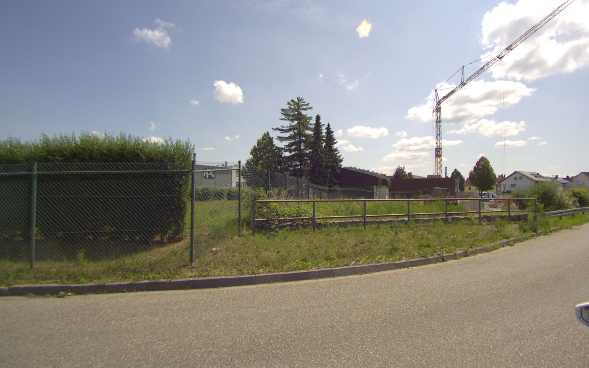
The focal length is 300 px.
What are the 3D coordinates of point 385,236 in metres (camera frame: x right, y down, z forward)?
(2.61, 1.42, 8.86)

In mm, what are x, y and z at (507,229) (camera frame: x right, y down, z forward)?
(7593, 1489, 10878)

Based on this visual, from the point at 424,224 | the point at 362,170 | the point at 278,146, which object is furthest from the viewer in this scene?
the point at 278,146

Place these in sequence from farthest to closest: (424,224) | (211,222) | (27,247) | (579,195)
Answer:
(579,195) > (424,224) > (211,222) > (27,247)

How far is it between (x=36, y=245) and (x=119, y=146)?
2.92m

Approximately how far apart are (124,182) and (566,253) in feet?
36.9

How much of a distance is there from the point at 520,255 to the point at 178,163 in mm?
8847

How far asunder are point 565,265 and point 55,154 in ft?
37.9

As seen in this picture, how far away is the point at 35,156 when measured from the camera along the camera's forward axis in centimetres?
717

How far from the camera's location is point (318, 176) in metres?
49.4

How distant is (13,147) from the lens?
7.33 m

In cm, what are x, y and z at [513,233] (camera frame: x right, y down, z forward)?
(754, 157, 1050)

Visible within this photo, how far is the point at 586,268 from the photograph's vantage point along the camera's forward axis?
613 cm

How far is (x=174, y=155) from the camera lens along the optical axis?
24.3 ft

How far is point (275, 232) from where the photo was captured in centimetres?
840

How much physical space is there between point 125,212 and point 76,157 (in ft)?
5.55

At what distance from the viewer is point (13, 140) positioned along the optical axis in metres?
7.61

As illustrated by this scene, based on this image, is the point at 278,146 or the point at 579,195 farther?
the point at 278,146

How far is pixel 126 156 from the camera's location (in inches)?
291

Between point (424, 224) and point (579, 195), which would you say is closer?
point (424, 224)

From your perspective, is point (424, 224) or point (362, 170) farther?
point (362, 170)

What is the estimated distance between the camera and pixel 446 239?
8.76 meters

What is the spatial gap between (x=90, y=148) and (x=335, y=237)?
659cm
